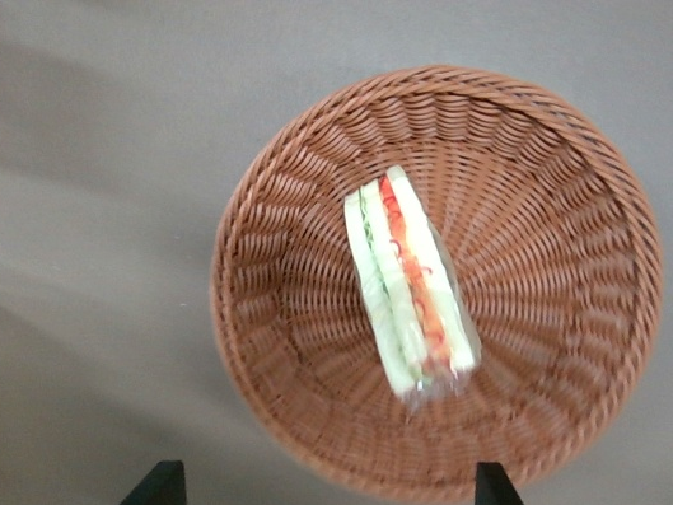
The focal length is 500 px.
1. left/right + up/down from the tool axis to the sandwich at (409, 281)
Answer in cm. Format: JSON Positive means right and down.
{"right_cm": 3.4, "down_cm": -5.0}
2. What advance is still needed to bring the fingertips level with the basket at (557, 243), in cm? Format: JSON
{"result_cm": 19.9}
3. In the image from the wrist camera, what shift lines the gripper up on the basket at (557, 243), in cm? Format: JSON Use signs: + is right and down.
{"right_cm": 14.6, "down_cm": -6.9}
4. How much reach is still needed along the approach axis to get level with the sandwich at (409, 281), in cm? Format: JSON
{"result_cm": 12.1}
